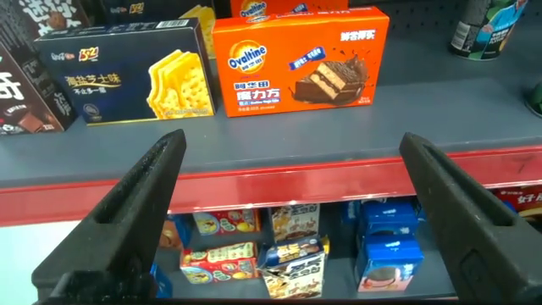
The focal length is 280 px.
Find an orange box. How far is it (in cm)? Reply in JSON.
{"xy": [301, 62], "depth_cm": 29.4}
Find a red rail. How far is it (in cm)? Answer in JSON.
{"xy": [279, 183], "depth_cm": 28.0}
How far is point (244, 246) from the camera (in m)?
0.58
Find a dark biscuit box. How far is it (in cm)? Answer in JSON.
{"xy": [127, 72], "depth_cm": 29.4}
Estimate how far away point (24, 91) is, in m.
0.30
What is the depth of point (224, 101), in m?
0.32
